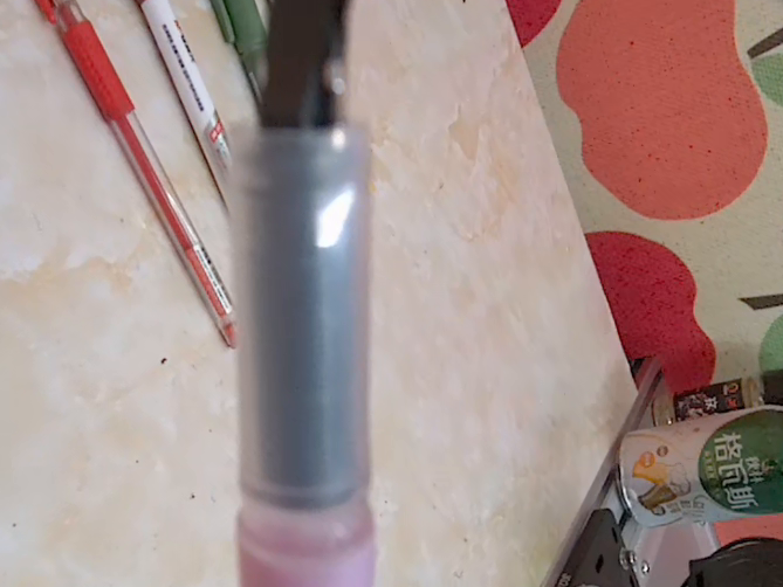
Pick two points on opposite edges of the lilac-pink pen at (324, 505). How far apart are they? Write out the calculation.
True span ~ 1.1 cm
Endpoints: (243, 507), (368, 505)
Span in pixels = sqrt((368 - 243)**2 + (507 - 505)**2) = 125 px
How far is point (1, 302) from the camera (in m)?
0.228
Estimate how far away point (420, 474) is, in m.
0.373
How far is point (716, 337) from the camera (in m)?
0.639
